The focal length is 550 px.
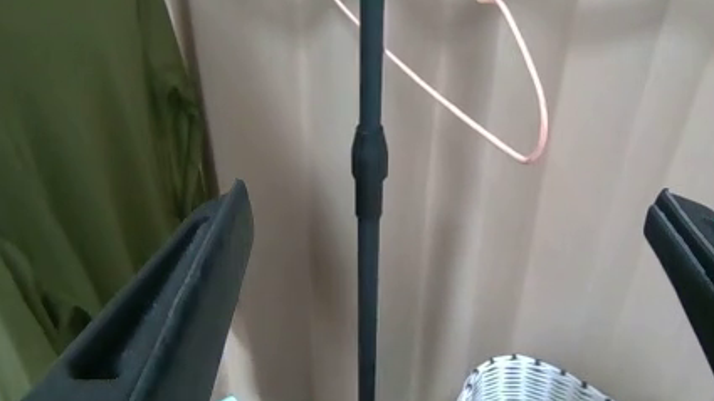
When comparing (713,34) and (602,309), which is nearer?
(713,34)

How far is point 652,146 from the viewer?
0.674 m

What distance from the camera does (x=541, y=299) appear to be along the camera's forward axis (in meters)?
0.845

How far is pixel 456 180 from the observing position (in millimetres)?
745

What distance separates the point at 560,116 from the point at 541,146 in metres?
0.044

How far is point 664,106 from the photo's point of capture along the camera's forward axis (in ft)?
2.104

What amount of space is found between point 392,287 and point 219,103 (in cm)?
38.0

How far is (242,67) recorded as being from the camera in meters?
0.726

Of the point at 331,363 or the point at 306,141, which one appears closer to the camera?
the point at 306,141

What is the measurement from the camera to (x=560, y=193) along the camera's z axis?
0.734m

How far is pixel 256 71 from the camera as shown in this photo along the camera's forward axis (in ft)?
2.374

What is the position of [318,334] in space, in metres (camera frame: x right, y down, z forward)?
(-0.066, 0.247, 0.998)

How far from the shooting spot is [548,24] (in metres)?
0.616

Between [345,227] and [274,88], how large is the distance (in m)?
0.234

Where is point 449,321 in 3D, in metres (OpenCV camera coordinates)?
(0.159, 0.205, 0.902)

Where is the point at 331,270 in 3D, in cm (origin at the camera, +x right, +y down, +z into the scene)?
(-3.7, 11.7, 90.0)

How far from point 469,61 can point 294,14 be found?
21.5 cm

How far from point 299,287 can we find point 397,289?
0.168 m

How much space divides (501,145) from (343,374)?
0.592m

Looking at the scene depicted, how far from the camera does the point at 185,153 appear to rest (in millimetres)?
747

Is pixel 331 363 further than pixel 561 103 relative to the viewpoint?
Yes
